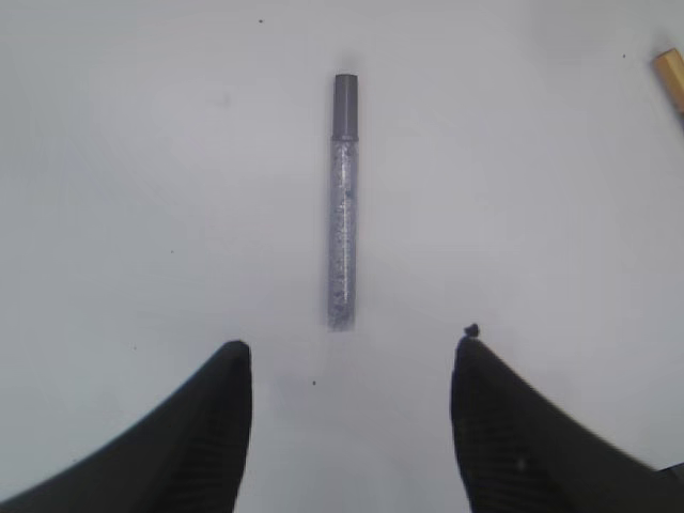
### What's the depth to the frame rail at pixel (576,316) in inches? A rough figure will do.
Not in frame

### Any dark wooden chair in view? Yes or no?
No

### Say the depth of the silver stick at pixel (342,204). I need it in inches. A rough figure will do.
Around 10 in

